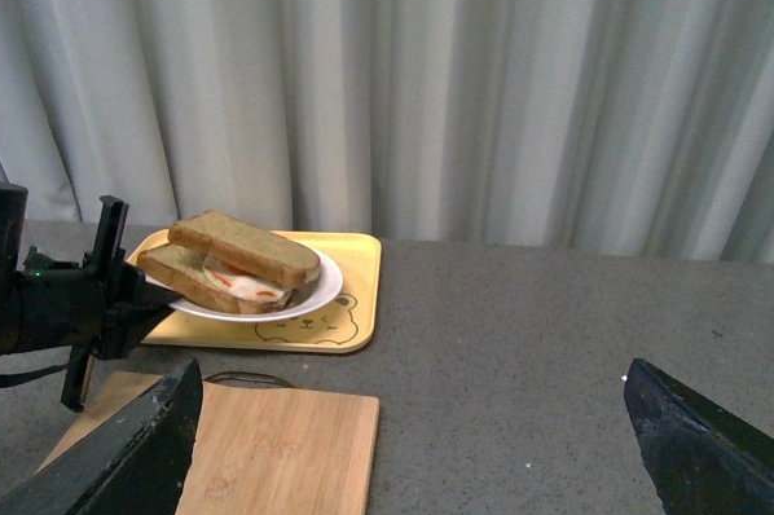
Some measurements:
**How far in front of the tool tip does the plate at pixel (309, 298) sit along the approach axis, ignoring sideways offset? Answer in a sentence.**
For the fingertips to be even with the plate at pixel (309, 298), the arm must advance 365 mm.

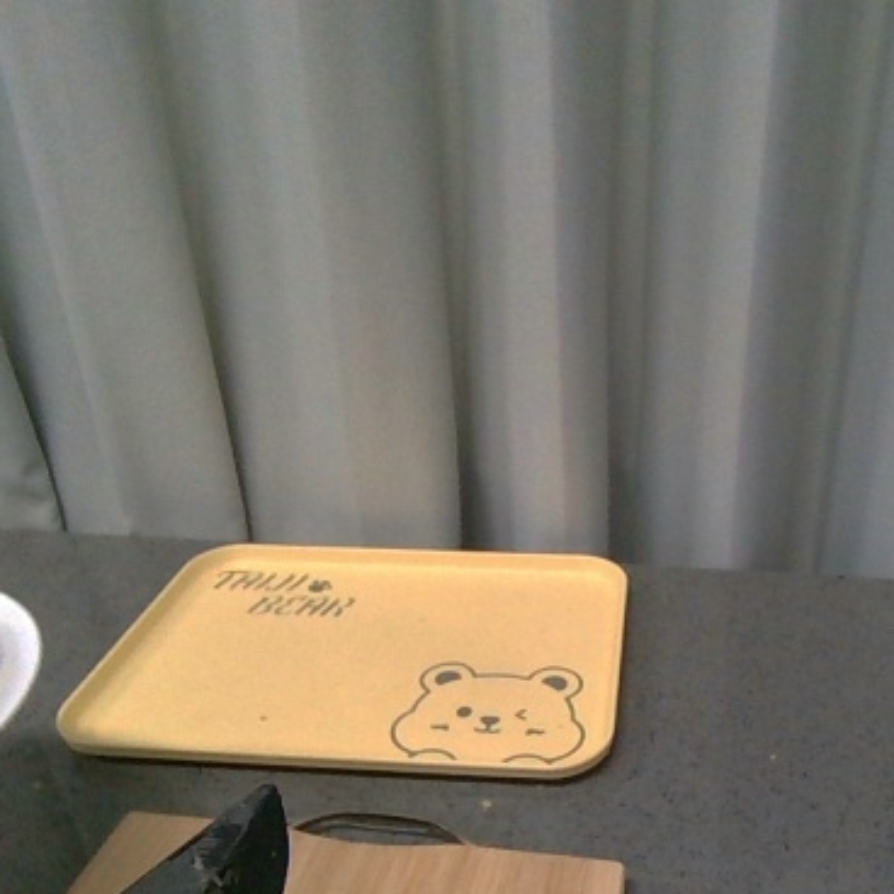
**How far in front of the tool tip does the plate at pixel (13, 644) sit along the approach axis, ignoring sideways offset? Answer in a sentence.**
For the fingertips to be even with the plate at pixel (13, 644), the arm must advance 239 mm.

